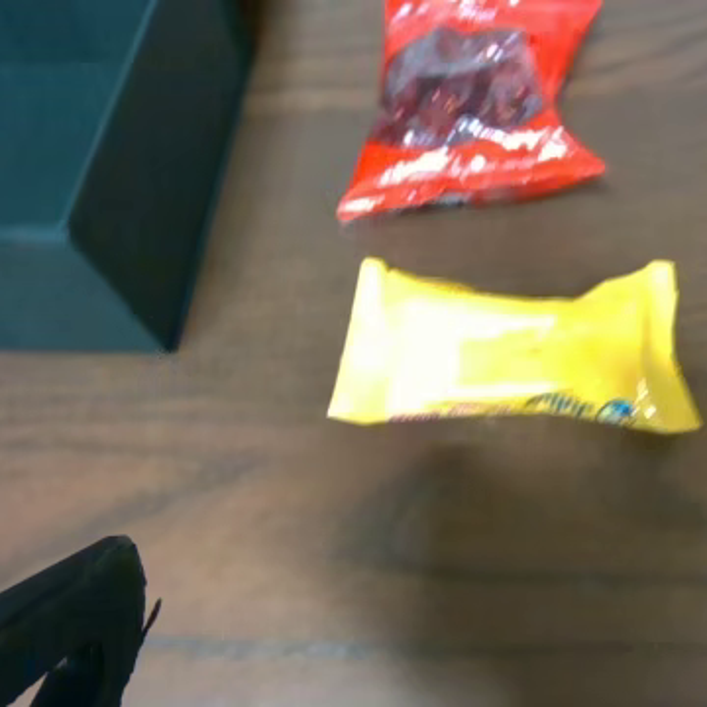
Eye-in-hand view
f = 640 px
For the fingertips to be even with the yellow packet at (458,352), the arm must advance 136 millimeters.
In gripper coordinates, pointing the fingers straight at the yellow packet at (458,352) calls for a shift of 5 millimeters to the right and 24 millimeters down.
